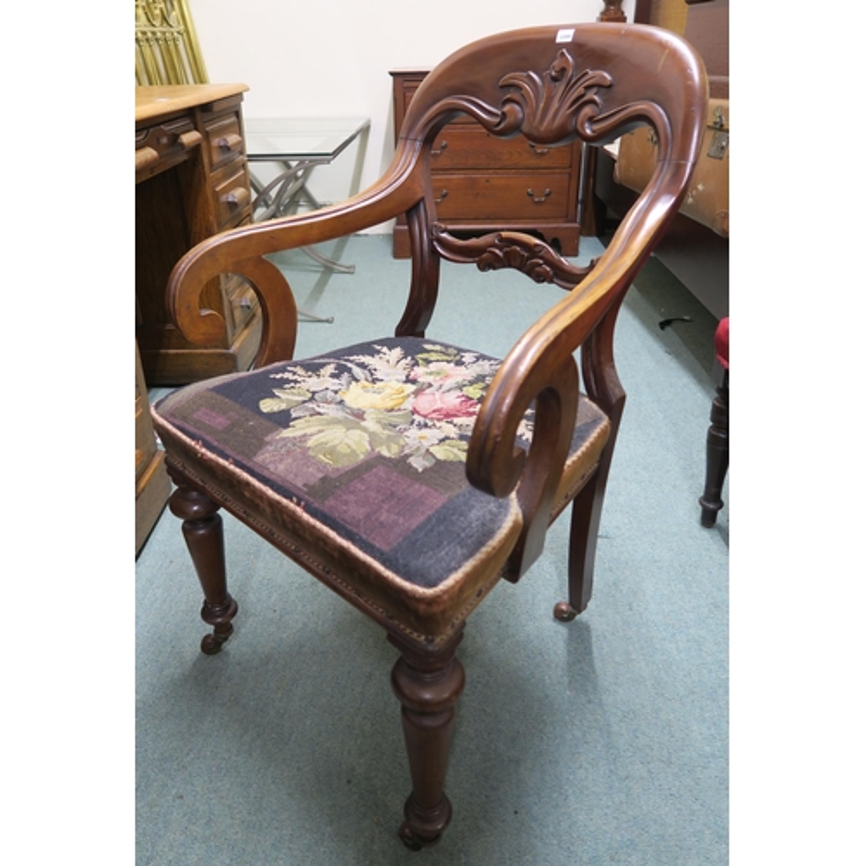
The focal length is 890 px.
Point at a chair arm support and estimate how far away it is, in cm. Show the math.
Pixel: (277, 239)
Endpoints: (175, 324), (418, 172)
Apparent size = sqrt((418 - 175)**2 + (324 - 172)**2) = 287 px
Real size ~ 35.1 cm
Depth = focal length * real size / apparent size = 890 * 35.1 / 287 = 108.8 cm
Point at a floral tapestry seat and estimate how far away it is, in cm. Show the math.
Pixel: (366, 470)
Endpoints: (158, 404), (556, 511)
Apparent size = sqrt((556 - 158)**2 + (511 - 404)**2) = 412 px
Real size ~ 43.2 cm
Depth = focal length * real size / apparent size = 890 * 43.2 / 412 = 93.3 cm
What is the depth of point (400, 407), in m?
1.018
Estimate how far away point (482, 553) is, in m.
0.836
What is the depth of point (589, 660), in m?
1.221
